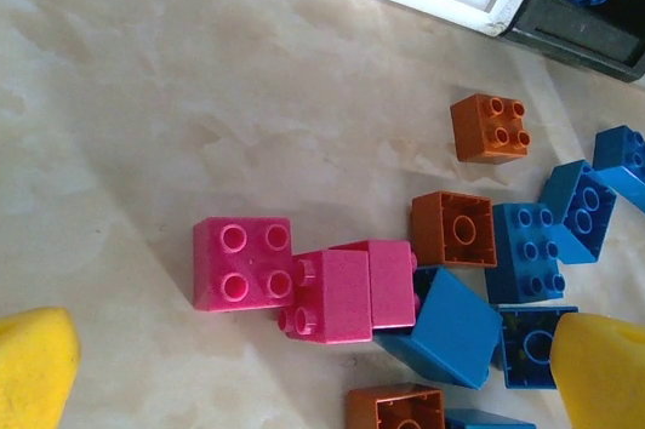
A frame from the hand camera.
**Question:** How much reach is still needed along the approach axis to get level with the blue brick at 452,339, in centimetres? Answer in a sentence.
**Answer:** Counting only the direction the gripper points, the blue brick at 452,339 is ahead of the jaw tips by 6 cm.

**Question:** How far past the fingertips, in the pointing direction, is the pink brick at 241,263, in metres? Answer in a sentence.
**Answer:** Along the tool axis, the pink brick at 241,263 sits beyond the tool tip by 0.06 m.

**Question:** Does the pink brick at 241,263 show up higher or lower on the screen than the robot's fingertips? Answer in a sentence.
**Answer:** The pink brick at 241,263 is higher in the photo.

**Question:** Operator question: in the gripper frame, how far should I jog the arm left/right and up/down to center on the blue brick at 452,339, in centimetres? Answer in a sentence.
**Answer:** The in-plane displacement from the gripper axis to the blue brick at 452,339 amounts to 5 cm right and 7 cm down.

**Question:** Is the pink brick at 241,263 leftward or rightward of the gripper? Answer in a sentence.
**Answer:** To grasp the pink brick at 241,263, the jaws have to slide left.

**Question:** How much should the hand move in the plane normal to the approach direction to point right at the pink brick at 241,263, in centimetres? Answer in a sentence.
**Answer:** Aligning the claw with the pink brick at 241,263 in gripper coordinates takes 3 cm left and 3 cm down.

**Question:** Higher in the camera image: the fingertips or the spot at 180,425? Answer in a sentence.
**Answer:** In the camera image, the fingertips appear higher than the spot at 180,425.

